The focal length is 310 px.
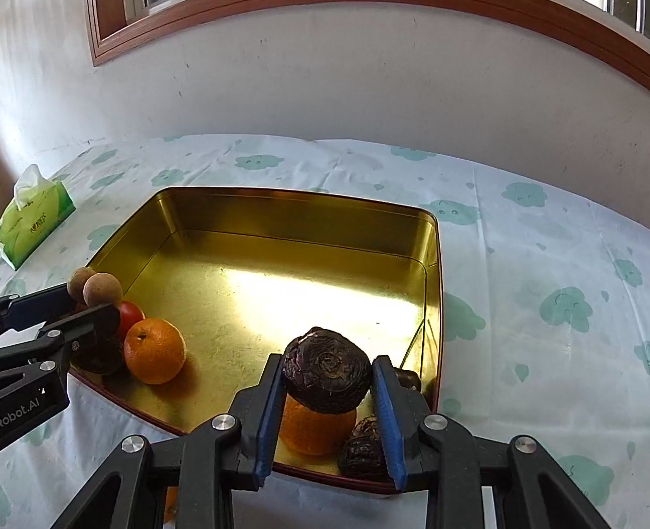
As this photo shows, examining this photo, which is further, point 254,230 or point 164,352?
point 254,230

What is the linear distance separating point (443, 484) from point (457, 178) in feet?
1.169

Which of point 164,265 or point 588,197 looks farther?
point 588,197

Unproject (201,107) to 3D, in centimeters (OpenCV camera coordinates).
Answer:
(-27.3, -35.2, 58.5)

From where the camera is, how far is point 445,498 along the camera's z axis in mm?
46

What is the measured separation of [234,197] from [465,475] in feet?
0.791

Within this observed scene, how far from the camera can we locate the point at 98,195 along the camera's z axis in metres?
0.370

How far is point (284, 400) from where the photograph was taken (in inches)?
4.12

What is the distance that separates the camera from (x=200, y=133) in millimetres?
630

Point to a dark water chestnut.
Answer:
(327, 369)

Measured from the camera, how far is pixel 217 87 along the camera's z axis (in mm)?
543

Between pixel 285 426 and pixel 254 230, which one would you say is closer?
pixel 285 426

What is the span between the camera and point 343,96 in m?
0.486

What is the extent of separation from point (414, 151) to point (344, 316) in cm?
27.6

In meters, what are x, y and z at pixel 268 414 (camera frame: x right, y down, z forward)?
(-0.017, 0.043, 0.081)

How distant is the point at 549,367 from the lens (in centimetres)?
16.3

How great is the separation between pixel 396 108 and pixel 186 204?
15.19 inches

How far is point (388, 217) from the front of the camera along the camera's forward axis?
219mm
